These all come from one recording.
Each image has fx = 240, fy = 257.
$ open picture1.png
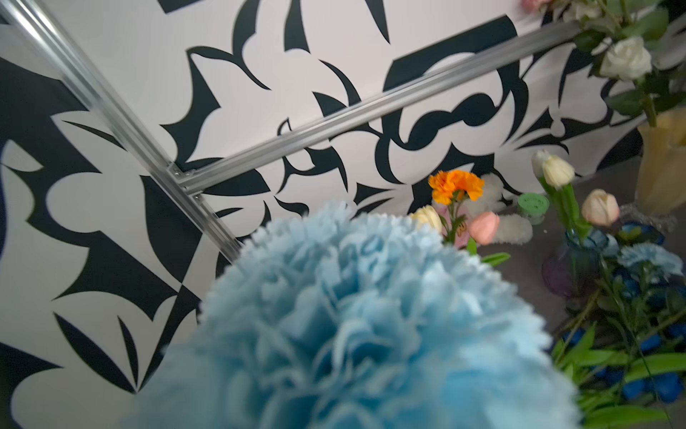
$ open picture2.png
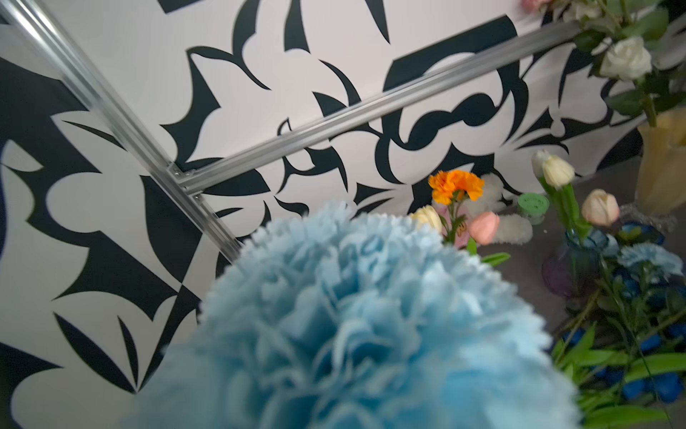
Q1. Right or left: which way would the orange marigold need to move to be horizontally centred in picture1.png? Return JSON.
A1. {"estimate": "left"}

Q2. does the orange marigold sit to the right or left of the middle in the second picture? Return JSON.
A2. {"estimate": "right"}

